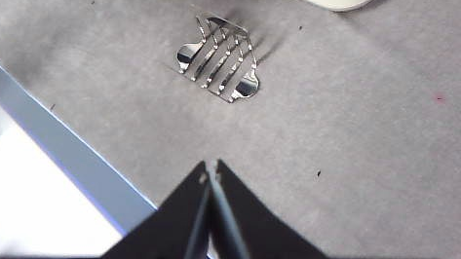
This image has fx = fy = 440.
What's the left-right separation from the fingertips to the rack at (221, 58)? Answer in a sentence.
I need to move sideways to line up with the rack, and the move is 12 mm to the right.
How much approach distance remains between the fingertips and the rack? Answer in a sentence.
Counting only the direction the gripper points, the rack is ahead of the jaw tips by 383 mm.
